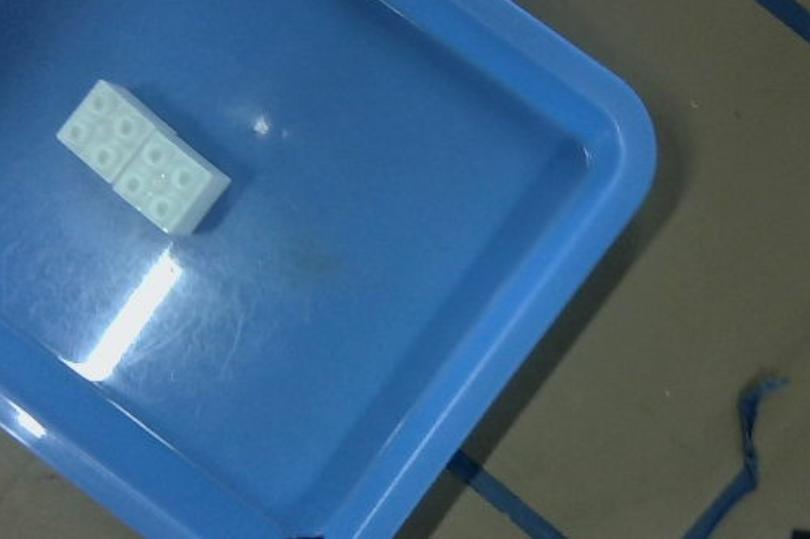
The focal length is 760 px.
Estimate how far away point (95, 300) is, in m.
0.34
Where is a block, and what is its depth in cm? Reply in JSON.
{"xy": [170, 181], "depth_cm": 31.9}
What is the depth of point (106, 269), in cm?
34.4
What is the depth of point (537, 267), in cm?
30.9
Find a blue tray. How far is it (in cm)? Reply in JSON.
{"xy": [268, 376], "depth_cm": 33.9}
